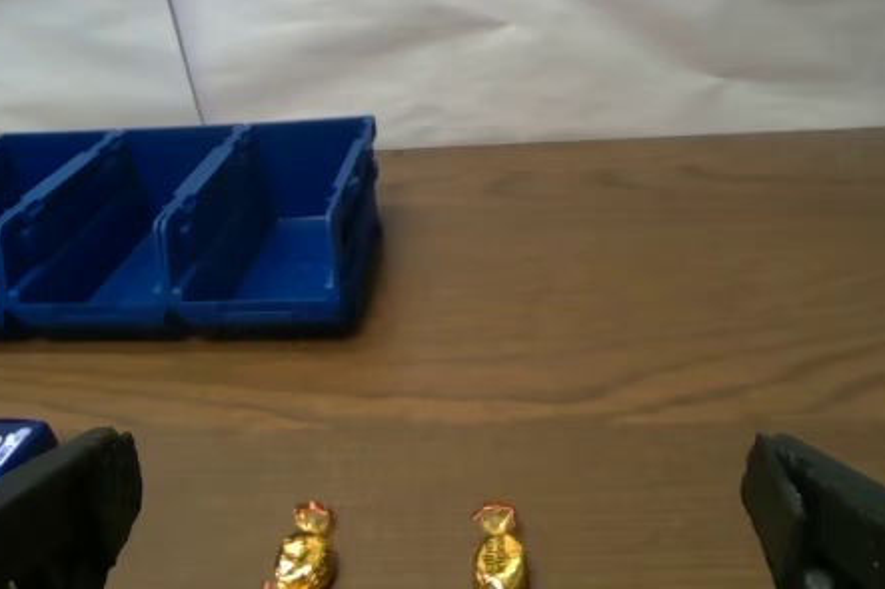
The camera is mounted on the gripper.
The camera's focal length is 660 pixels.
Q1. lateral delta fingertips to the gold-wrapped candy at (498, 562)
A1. right 1.7 centimeters

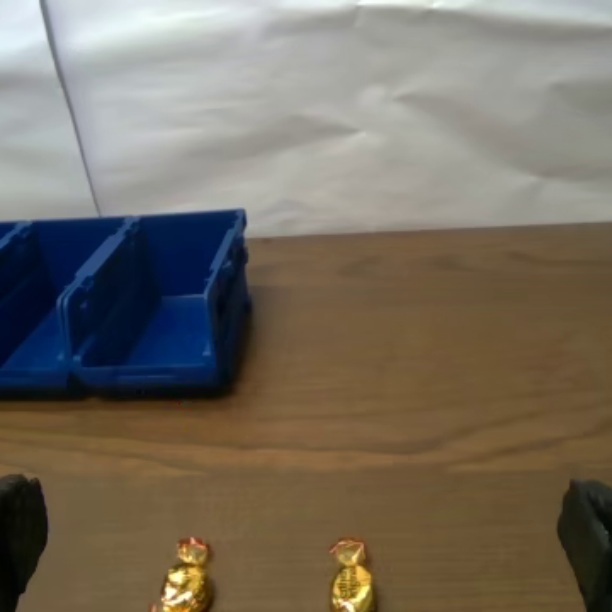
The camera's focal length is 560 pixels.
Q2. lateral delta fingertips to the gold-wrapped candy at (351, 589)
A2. right 1.7 centimeters

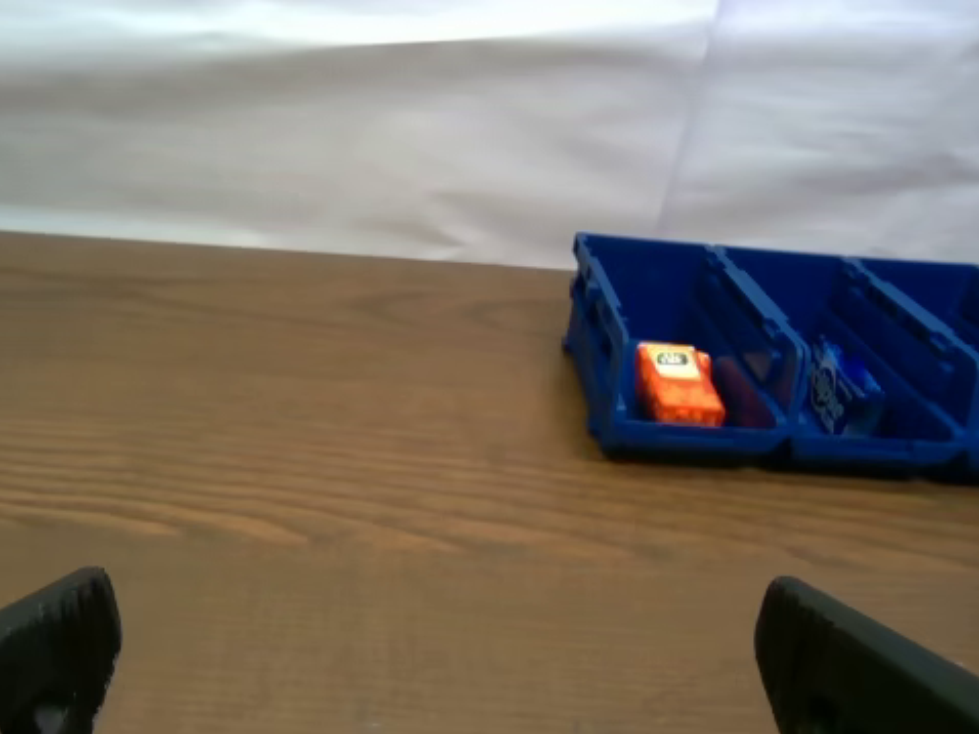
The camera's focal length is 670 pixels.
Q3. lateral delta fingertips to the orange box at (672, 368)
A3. right 12.8 centimeters

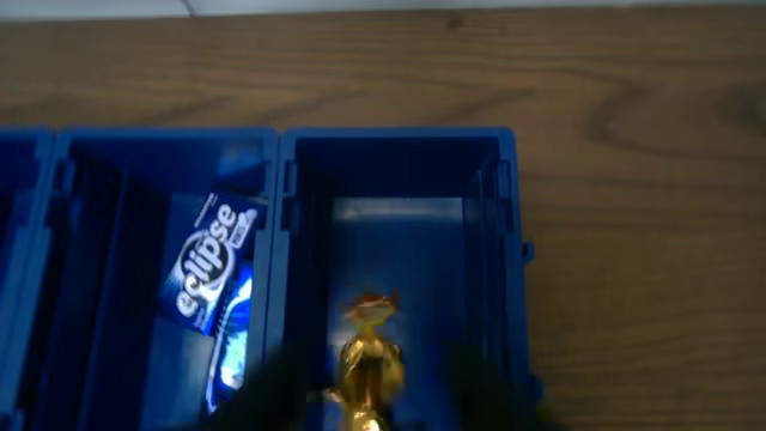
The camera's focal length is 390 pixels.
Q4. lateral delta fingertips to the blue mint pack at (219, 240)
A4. left 9.0 centimeters

